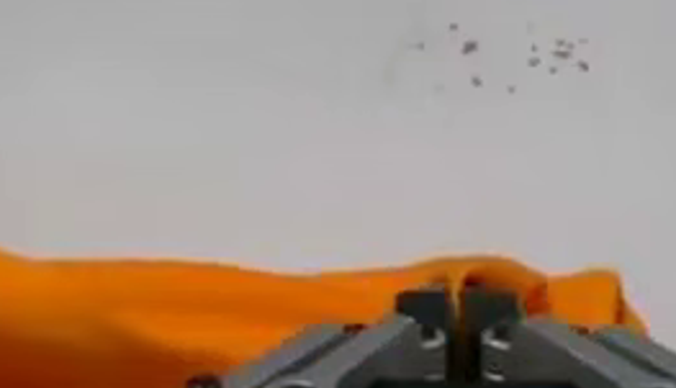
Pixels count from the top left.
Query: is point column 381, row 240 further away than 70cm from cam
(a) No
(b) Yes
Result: (a) No
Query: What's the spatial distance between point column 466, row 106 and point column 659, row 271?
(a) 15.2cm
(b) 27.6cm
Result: (a) 15.2cm
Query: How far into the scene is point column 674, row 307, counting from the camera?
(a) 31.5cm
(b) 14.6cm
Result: (a) 31.5cm
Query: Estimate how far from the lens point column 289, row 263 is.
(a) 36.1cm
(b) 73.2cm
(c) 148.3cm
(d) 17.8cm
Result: (a) 36.1cm
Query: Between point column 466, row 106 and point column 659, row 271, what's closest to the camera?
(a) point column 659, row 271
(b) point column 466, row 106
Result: (a) point column 659, row 271
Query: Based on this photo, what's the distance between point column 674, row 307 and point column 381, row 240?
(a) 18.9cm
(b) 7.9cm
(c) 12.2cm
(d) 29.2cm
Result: (c) 12.2cm
